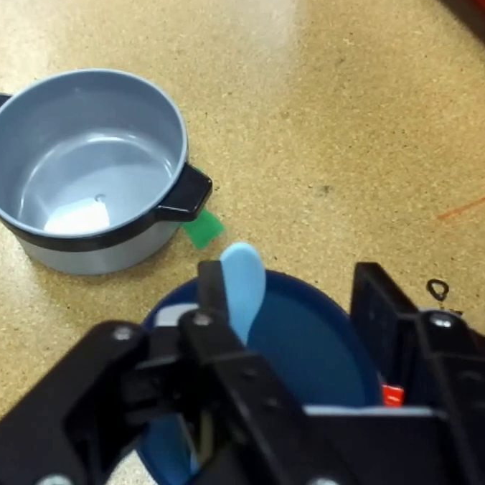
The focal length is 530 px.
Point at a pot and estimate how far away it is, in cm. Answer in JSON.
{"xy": [93, 188], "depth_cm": 35.9}
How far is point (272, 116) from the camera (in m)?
0.391
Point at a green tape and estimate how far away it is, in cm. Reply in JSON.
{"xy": [205, 232], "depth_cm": 34.1}
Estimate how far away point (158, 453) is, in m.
0.161
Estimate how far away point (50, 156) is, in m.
0.368
